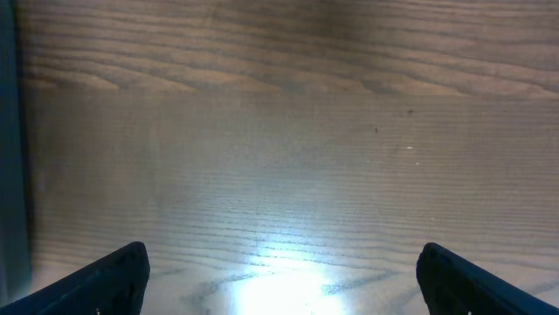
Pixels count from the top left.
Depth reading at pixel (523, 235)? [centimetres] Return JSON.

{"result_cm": 29.0}

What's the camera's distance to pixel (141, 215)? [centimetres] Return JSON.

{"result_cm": 28.2}

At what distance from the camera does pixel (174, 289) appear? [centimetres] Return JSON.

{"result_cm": 28.8}

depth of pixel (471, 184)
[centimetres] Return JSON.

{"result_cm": 28.6}

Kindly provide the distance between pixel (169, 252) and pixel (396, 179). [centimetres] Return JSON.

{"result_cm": 23.9}

